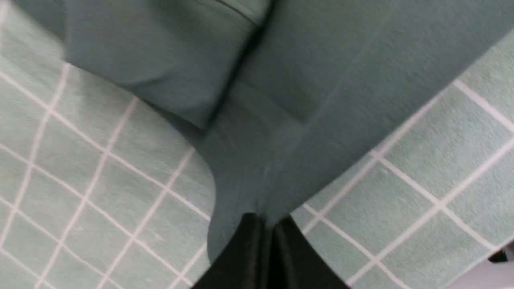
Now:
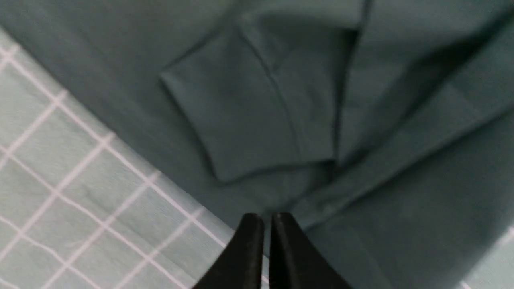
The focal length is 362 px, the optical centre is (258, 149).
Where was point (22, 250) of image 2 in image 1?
out of view
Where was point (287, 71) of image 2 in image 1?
out of view
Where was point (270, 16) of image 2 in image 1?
out of view
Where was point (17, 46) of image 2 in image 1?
out of view
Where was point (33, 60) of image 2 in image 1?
out of view
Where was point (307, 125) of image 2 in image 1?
out of view
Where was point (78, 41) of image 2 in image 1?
out of view
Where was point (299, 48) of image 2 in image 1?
out of view
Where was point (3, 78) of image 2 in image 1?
out of view
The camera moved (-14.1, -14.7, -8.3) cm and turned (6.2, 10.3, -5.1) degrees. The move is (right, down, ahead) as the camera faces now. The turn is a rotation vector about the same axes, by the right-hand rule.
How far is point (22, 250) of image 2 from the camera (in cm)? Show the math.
In image 1: out of view, so can't triangulate
Depth by eye ≈ 26.0 cm
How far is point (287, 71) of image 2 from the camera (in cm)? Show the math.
In image 1: out of view, so can't triangulate
Depth by eye ≈ 20.8 cm
